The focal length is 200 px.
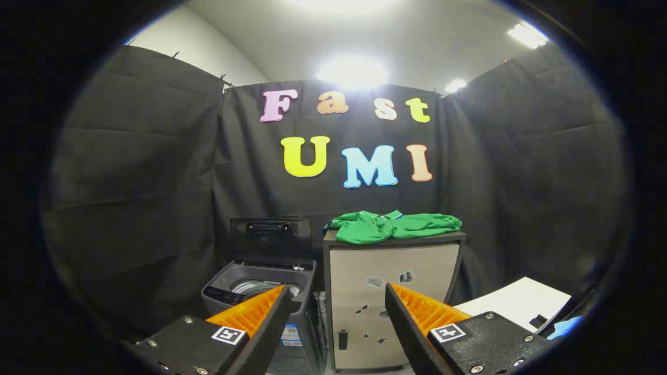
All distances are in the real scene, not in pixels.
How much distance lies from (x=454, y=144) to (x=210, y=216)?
1.767 m

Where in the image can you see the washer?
(300, 352)

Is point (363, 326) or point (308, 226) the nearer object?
point (363, 326)

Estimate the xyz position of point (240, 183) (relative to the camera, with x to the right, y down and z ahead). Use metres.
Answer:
(-0.590, -0.039, 1.161)

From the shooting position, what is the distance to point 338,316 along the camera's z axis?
18.17 inches

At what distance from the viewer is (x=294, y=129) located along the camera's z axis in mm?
1302

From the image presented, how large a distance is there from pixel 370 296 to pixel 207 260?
99.6cm

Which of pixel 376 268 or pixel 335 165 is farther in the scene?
pixel 335 165

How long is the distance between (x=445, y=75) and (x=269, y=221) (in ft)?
10.965

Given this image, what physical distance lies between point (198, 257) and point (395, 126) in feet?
5.396

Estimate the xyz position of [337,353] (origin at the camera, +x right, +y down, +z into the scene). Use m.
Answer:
(0.005, 0.693, 0.472)

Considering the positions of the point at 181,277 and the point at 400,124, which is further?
the point at 400,124

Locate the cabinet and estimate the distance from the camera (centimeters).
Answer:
(364, 296), 45.0 centimeters

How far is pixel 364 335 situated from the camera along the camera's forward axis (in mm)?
460

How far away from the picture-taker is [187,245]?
83.8cm

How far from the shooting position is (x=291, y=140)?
128.9 cm

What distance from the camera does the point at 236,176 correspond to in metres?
1.153

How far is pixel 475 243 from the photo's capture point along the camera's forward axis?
0.976m

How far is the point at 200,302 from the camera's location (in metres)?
0.781
